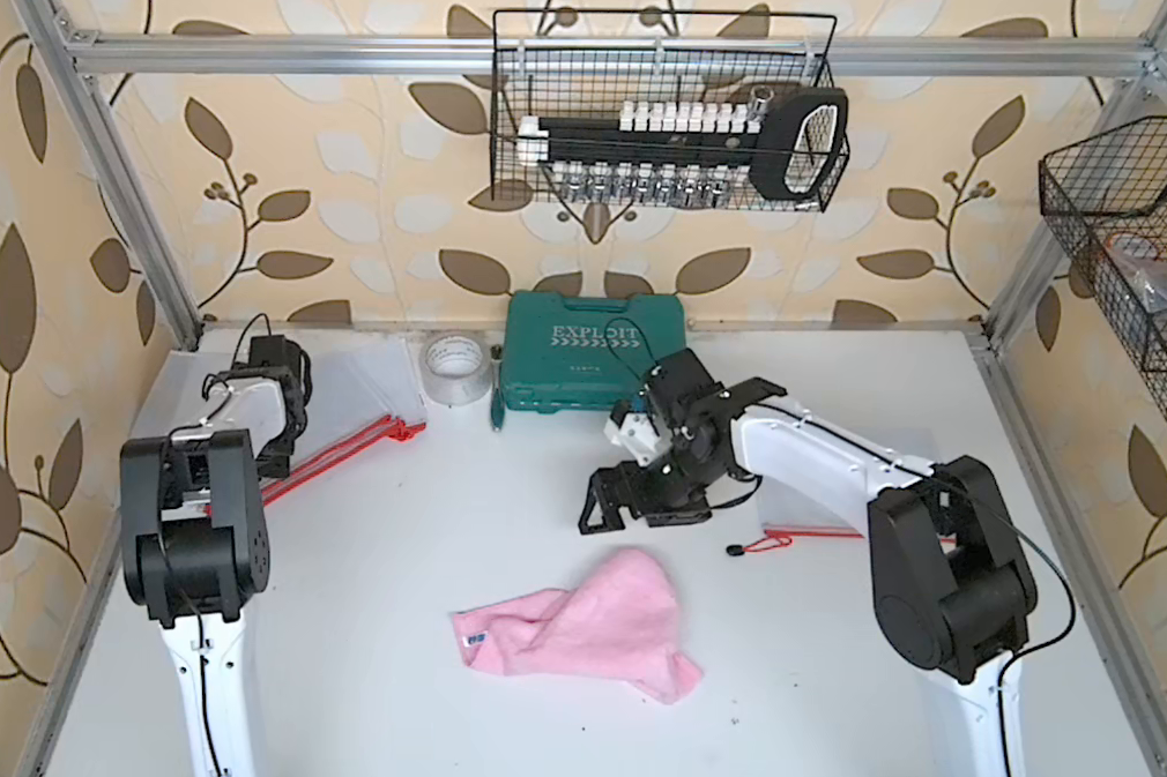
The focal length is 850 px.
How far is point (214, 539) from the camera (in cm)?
62.5
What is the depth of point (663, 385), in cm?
85.6
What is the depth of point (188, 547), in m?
0.622
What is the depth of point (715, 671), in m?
0.913
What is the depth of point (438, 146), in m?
1.032
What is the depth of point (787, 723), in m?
0.882
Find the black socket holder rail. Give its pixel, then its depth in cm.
(676, 151), 85.7 cm
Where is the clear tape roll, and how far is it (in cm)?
(455, 368), 117.8 cm
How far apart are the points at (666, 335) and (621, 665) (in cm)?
50.2
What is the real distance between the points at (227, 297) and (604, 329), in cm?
55.1
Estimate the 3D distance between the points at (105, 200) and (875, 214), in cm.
98.4
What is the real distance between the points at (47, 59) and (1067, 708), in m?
1.279
